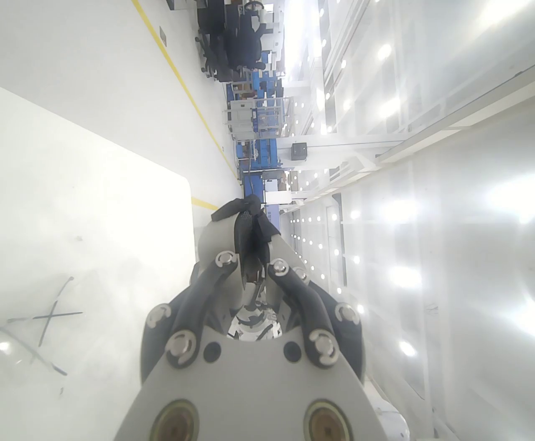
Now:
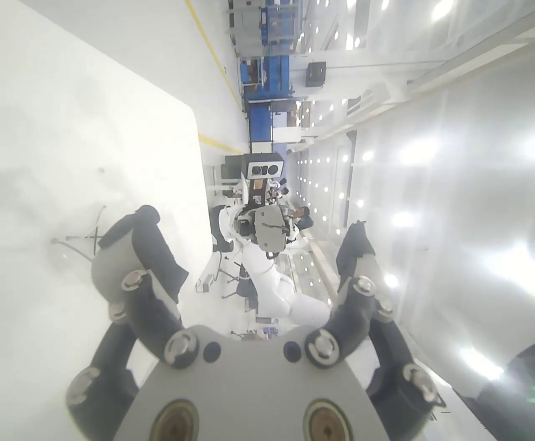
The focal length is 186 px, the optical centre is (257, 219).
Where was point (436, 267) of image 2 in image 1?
[453, 330]
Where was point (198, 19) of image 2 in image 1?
[202, 115]
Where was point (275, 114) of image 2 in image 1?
[267, 181]
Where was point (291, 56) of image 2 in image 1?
[278, 139]
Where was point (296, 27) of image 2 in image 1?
[280, 120]
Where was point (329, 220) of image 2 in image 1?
[327, 278]
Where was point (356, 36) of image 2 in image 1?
[328, 125]
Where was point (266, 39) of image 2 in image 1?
[256, 128]
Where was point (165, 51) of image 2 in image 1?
[172, 136]
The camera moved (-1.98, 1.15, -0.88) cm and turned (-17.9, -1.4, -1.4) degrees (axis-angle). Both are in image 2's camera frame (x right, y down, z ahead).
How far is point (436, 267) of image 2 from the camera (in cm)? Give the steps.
Match in image 1: (453, 330)
Lens distortion: small
With the camera's turn undone = (453, 330) rotated by (17.9, 1.4, 1.4) degrees = (436, 267)
Disparity in x = 436 - 436 = 0 px, too small to triangulate
Estimated depth ≈ 389.7 cm
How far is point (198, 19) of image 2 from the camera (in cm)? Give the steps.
Match in image 1: (202, 115)
Lens distortion: small
With the camera's turn undone = (202, 115) rotated by (17.9, 1.4, 1.4) degrees = (196, 18)
Disparity in x = 196 - 198 = -2 px, too small to triangulate
Estimated depth ≈ 247.3 cm
